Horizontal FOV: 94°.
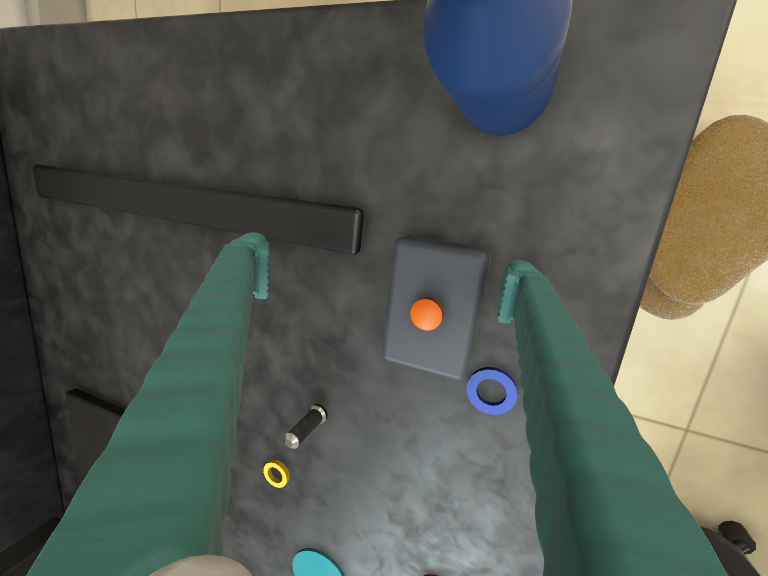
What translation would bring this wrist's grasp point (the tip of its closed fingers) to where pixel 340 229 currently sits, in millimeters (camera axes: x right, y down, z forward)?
(-48, -50, 76)

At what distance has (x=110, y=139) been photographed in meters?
0.492

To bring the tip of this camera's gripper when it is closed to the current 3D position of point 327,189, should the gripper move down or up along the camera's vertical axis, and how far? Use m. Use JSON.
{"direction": "up", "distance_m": 0.095}

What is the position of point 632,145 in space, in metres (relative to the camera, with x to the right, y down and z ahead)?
(0.198, -0.113, 0.284)

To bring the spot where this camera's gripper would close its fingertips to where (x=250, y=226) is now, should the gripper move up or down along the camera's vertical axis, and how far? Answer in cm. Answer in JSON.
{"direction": "up", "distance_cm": 6.0}

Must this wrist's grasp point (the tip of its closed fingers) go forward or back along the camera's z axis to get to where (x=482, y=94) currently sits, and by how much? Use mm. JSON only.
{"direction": "back", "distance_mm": 106}

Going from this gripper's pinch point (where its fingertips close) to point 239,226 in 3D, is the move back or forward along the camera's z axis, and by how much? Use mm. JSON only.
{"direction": "forward", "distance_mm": 124}

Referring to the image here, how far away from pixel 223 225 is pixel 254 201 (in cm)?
5.7

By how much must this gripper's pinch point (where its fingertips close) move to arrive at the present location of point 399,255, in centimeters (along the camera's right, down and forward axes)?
(1.3, -1.9, 3.6)

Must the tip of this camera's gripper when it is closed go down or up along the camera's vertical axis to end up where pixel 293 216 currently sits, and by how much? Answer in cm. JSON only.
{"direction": "up", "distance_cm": 6.7}

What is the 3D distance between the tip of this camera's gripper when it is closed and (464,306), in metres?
0.081

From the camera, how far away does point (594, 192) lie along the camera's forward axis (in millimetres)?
300

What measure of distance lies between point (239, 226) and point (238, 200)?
0.099 feet

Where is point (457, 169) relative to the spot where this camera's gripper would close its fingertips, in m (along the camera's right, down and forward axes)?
(0.067, -0.099, 0.033)

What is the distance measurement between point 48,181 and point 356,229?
1.691 ft

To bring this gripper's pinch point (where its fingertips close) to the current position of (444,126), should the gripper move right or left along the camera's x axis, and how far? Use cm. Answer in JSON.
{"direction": "right", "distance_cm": 5.5}

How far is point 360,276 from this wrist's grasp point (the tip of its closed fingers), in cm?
9.9

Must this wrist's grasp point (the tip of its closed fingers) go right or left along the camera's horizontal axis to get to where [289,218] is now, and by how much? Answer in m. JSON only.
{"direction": "left", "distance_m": 0.107}

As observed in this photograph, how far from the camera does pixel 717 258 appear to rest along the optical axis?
0.800 metres

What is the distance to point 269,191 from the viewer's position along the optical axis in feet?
1.368
